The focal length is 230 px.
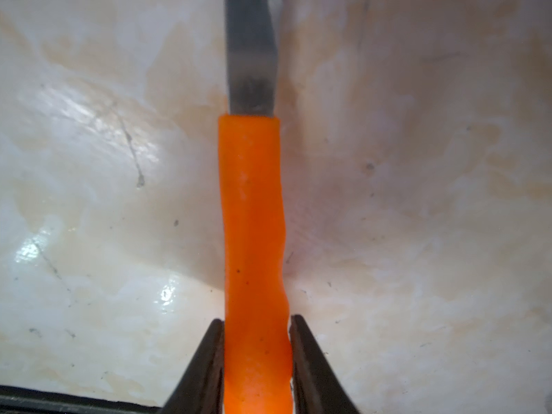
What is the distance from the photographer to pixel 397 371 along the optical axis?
0.592ft

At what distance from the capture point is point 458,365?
0.629ft

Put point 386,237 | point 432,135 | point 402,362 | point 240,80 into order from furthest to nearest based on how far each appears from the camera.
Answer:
1. point 402,362
2. point 386,237
3. point 432,135
4. point 240,80

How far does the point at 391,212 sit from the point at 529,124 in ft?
0.181

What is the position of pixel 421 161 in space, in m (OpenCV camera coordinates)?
(0.054, -0.016, 0.091)

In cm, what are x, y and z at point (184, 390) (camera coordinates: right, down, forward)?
(-2.5, 4.6, 6.2)

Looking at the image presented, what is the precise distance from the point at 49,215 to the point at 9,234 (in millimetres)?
17

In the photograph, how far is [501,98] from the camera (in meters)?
0.084

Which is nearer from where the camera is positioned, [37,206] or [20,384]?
[37,206]

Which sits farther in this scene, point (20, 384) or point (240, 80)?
point (20, 384)

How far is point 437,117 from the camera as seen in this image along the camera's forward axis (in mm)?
83

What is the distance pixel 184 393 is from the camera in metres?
0.061

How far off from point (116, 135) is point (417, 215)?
0.387 feet

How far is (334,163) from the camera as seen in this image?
0.084 m

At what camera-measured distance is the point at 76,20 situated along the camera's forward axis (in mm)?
52

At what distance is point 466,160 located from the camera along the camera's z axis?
0.095 m
